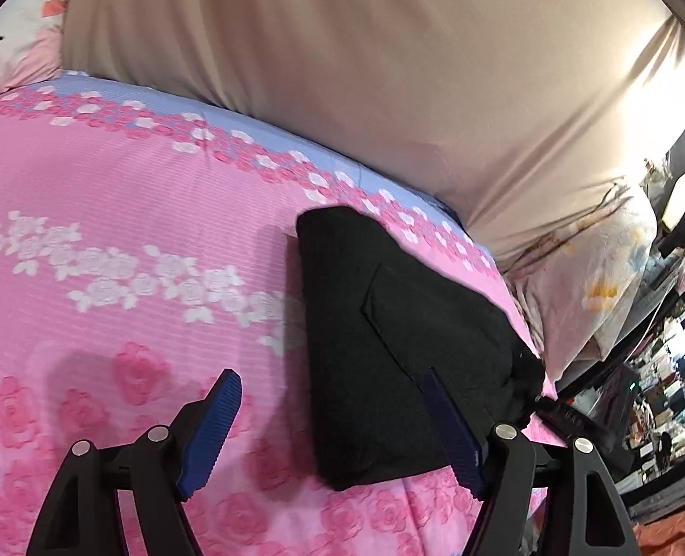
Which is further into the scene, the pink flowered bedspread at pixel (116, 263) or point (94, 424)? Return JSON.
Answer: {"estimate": "pink flowered bedspread at pixel (116, 263)"}
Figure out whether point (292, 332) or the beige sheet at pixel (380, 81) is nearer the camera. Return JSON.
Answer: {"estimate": "point (292, 332)"}
